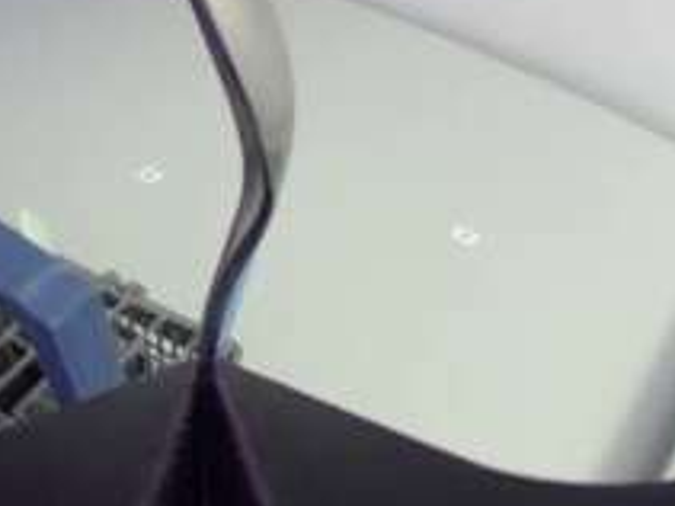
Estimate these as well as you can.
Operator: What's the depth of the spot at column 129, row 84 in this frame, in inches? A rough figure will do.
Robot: 24 in.
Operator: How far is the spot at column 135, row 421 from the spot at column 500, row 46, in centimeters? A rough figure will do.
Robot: 72 cm.
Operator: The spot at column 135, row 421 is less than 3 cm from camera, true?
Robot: No.
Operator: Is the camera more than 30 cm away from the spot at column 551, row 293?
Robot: Yes.
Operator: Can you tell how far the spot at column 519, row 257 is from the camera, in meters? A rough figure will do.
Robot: 0.50 m.
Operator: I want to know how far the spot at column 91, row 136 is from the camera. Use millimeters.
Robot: 555 mm.
